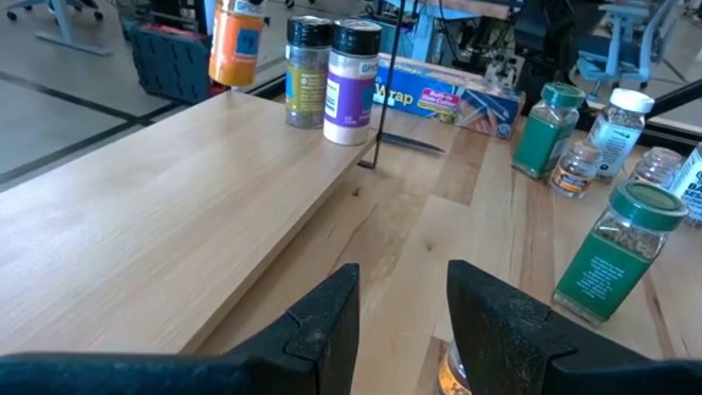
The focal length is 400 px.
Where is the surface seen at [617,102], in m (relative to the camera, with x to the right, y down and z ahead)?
(0.309, -0.111, 0.451)

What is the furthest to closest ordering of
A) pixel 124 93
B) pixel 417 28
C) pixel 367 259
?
pixel 124 93
pixel 417 28
pixel 367 259

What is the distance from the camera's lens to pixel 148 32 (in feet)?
7.186

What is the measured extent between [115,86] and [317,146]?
2616 mm

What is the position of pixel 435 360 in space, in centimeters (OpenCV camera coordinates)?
(5.6, 10.8, 25.6)

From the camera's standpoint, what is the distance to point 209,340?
25.2 centimetres

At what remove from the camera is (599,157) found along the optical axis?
436 millimetres

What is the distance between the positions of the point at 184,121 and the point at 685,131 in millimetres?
742

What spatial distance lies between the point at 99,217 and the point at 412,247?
241 mm

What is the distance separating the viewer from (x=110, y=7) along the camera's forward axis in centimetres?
357.8

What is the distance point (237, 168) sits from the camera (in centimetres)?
34.5

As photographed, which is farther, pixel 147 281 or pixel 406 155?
pixel 406 155

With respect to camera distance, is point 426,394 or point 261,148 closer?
point 426,394

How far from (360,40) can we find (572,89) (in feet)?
0.841

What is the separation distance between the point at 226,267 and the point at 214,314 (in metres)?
0.036

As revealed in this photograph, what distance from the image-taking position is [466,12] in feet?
6.093

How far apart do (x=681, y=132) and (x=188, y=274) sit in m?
0.752

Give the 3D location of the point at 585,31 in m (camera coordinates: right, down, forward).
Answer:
(0.336, -0.238, 0.561)

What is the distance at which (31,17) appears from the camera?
3396mm

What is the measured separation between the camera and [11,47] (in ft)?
9.343

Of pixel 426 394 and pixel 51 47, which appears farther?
pixel 51 47

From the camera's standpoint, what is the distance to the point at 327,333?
65 millimetres

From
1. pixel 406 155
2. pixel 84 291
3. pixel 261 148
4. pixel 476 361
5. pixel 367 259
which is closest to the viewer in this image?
pixel 476 361
